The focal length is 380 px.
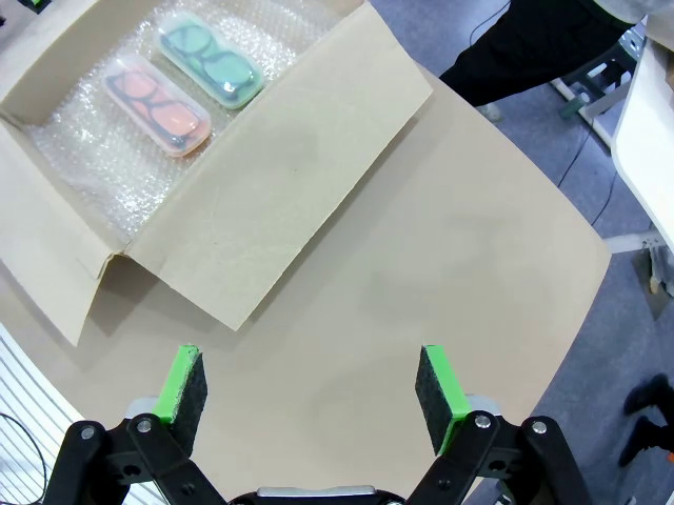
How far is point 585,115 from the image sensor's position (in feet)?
4.891

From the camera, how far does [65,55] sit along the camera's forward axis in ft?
1.031

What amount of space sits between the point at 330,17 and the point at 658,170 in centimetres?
63.8

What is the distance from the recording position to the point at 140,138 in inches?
15.00

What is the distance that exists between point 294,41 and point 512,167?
32.0 cm

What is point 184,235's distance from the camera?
0.990 feet

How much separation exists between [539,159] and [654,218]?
3.494 ft

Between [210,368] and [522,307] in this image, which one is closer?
[210,368]

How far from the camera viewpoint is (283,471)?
376 millimetres

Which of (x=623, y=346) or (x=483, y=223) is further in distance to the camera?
(x=623, y=346)

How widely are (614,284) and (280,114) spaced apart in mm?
1816

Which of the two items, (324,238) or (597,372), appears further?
(597,372)

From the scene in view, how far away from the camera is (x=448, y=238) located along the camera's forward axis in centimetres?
42.6

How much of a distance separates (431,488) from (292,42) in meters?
0.476

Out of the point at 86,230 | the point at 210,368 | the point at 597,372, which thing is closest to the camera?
the point at 86,230

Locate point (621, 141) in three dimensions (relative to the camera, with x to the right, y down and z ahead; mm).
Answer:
(492, -206, 507)

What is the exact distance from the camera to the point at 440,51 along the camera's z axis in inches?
56.95

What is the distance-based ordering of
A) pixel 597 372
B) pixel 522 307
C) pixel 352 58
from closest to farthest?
1. pixel 352 58
2. pixel 522 307
3. pixel 597 372

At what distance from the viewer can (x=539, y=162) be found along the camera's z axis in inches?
57.46

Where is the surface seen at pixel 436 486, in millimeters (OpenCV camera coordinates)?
(23, 52, 74)

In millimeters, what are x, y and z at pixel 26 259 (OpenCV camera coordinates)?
(-316, -1, 296)

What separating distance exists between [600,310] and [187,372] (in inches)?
73.00

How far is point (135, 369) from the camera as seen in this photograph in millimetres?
364
